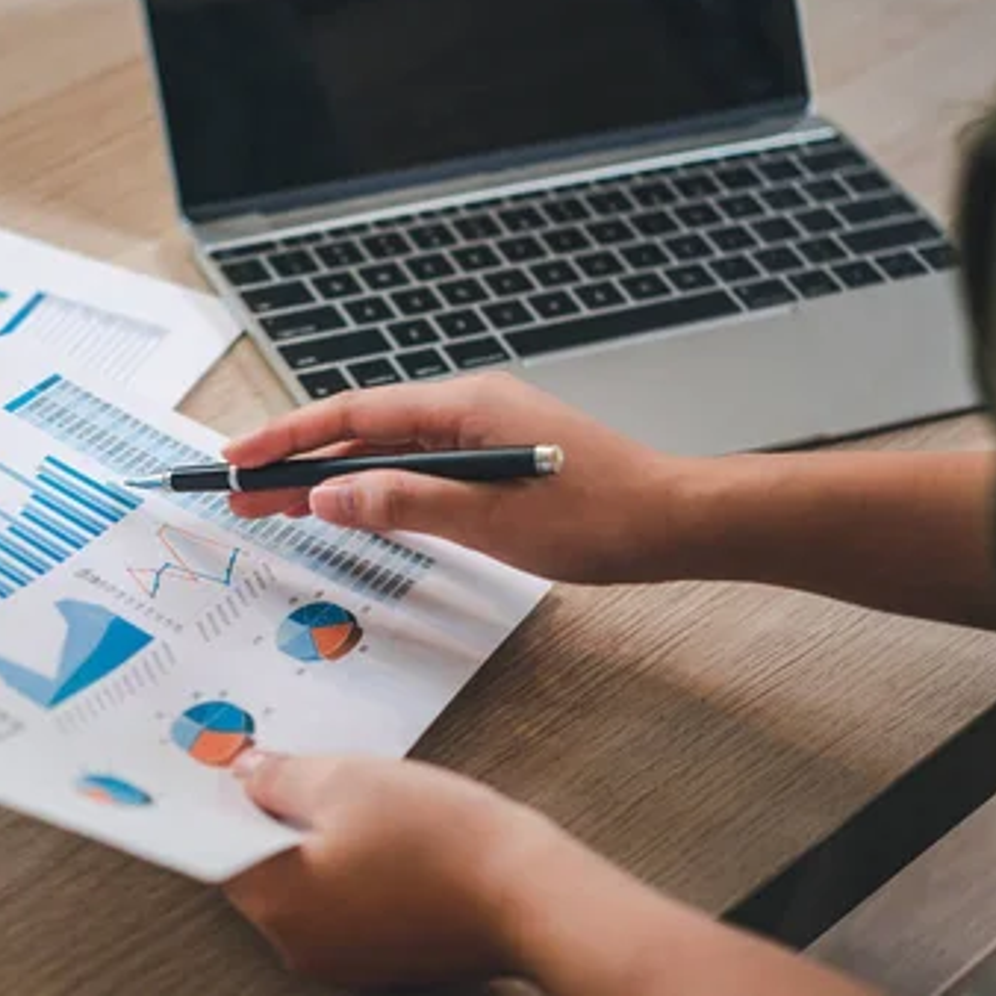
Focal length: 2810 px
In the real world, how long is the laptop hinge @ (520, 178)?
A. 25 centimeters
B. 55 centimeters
A
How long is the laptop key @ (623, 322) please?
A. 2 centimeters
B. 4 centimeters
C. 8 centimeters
C
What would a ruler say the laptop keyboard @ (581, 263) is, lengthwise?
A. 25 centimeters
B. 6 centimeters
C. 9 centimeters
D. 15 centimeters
A
